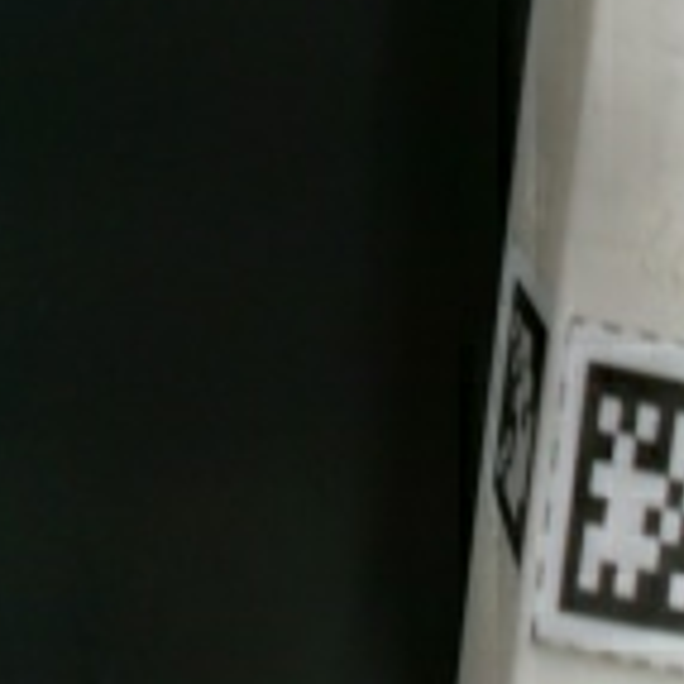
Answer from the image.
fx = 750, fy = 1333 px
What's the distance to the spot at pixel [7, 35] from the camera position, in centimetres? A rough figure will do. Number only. 12
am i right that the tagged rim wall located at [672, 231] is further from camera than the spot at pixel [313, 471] No.
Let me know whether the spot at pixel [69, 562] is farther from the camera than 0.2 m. No.
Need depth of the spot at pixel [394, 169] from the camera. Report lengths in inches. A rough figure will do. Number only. 5
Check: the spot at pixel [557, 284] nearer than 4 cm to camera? No.
